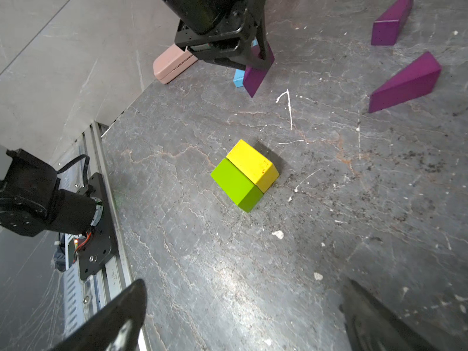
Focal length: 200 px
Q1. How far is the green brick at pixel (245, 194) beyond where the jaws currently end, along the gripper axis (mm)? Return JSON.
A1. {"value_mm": 125}

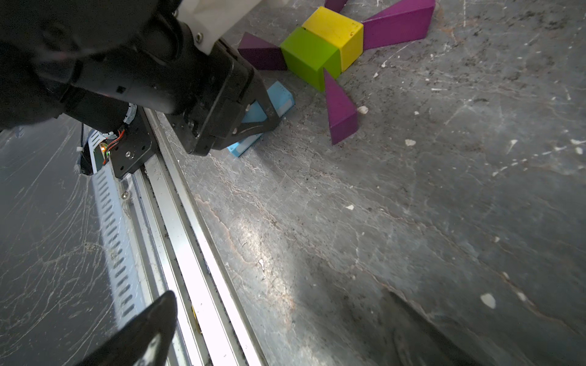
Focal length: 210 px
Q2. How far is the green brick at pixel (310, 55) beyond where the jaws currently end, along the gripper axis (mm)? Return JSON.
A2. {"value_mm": 170}

